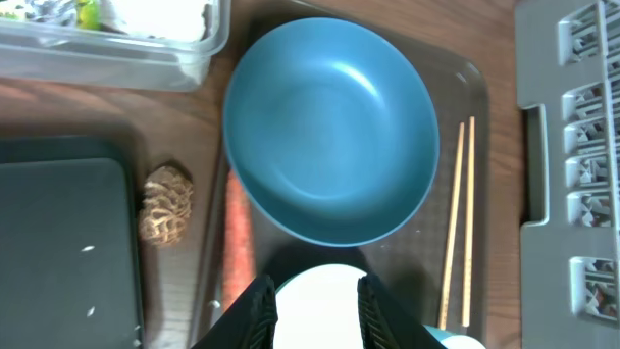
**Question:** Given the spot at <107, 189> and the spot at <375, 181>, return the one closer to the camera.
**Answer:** Going with the spot at <107, 189>.

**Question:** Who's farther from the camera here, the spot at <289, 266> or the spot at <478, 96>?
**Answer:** I think the spot at <478, 96>.

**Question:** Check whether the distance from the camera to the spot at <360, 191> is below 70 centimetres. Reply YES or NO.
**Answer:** YES

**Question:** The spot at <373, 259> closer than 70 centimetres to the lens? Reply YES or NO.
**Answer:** YES

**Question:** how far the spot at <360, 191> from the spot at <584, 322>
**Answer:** About 26.5 centimetres apart.

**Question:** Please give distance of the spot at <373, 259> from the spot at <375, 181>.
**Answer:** Estimated: 7.9 centimetres.

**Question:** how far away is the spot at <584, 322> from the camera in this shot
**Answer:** 32.7 centimetres, roughly.

